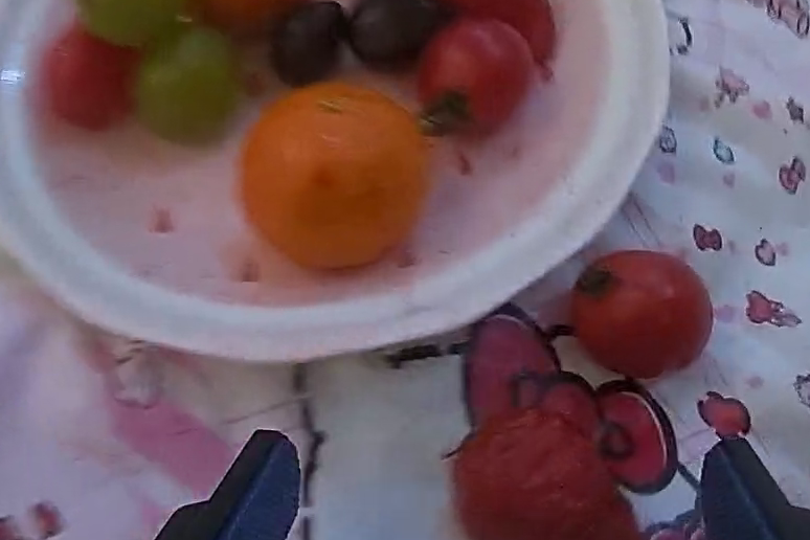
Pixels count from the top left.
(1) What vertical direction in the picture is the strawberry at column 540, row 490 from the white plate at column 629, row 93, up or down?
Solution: down
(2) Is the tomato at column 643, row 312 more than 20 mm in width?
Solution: yes
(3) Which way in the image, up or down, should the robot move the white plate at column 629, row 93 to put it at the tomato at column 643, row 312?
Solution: down
